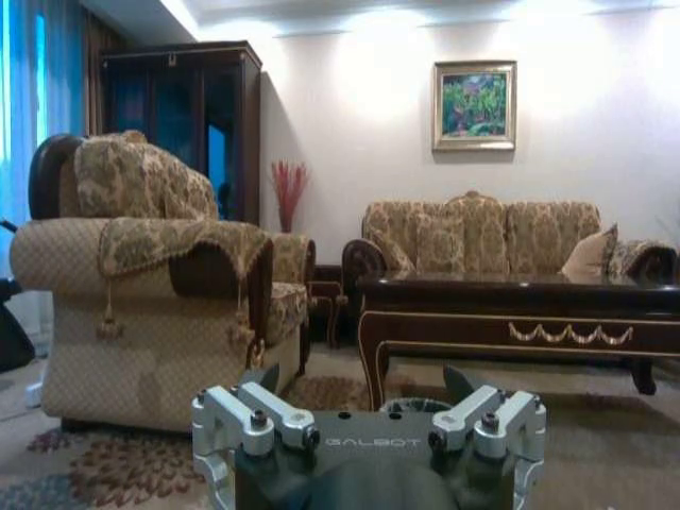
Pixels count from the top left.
Judging from the image, how far is the spot at pixel (218, 139) from the spot at pixel (584, 402) in m? Return JSON.
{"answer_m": 3.21}
How far back from the lens is the spot at pixel (317, 140) in m? Return JSON.
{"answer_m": 3.46}
what depth is the spot at pixel (218, 139) at
Answer in m. Return JSON.
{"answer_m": 3.27}
How much distance separates the camera from the spot at pixel (465, 332) in m? Return JSON.
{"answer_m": 1.36}
how far away is the spot at pixel (584, 402) from the camera in this shot
Answer in m. Return JSON.
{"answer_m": 1.76}
